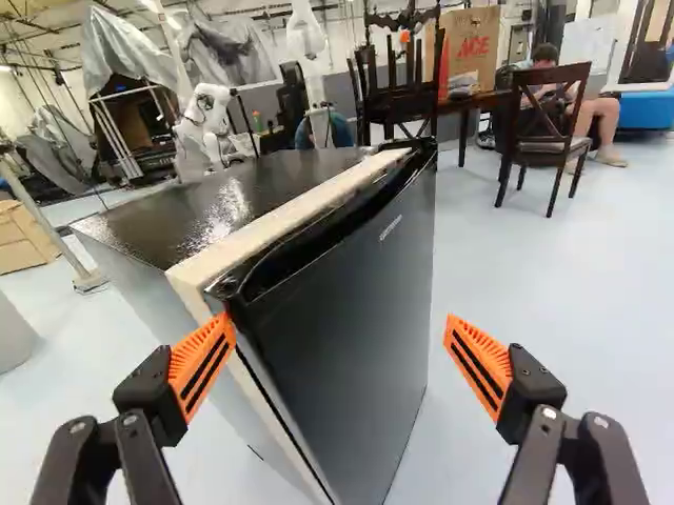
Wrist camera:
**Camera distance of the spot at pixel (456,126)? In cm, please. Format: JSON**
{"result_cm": 358.7}

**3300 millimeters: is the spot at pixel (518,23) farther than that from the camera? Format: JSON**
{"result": true}

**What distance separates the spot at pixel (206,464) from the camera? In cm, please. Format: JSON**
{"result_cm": 76.6}

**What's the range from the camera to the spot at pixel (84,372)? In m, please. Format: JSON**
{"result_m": 1.164}

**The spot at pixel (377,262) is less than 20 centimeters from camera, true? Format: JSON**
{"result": false}

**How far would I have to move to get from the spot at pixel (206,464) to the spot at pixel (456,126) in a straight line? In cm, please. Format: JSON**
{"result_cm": 430.6}

